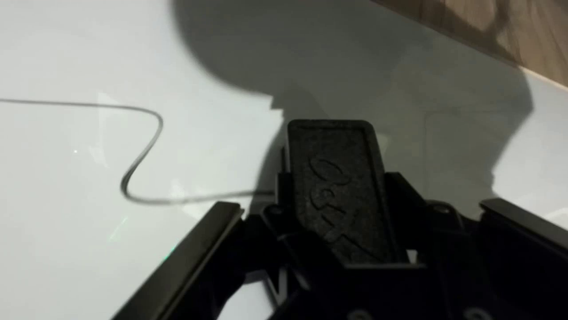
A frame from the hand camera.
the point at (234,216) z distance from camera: 12 centimetres.
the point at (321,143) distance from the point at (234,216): 7 centimetres.
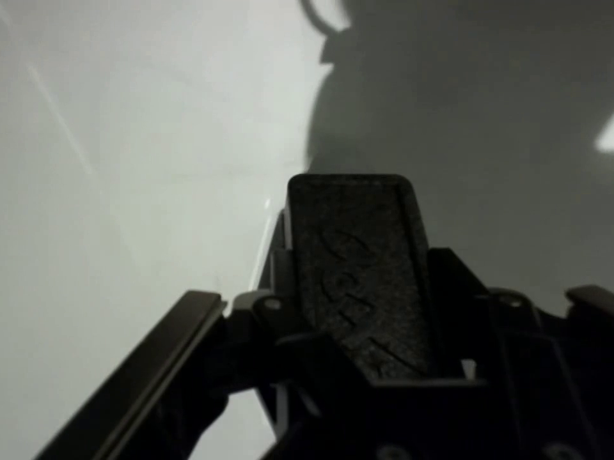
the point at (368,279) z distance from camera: 15 centimetres.
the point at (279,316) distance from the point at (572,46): 26 centimetres.
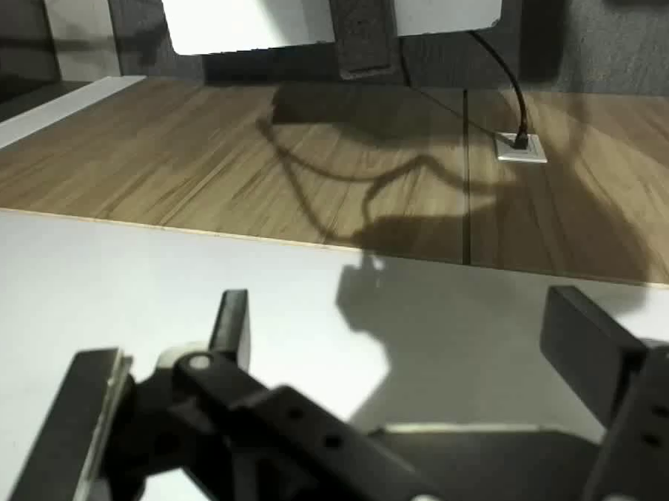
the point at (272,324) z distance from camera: 59 centimetres.
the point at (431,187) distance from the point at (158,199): 44 centimetres.
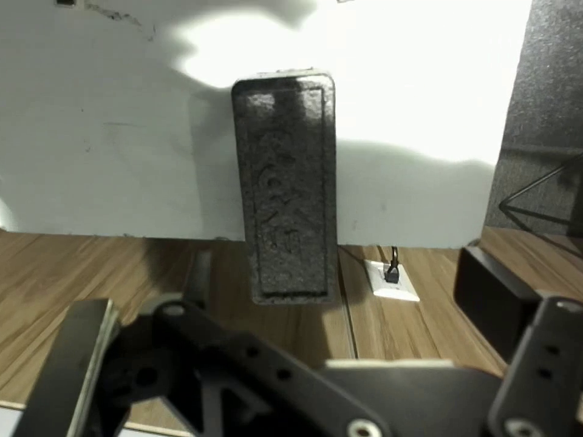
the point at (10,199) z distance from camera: 26 centimetres.
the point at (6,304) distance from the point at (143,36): 57 centimetres.
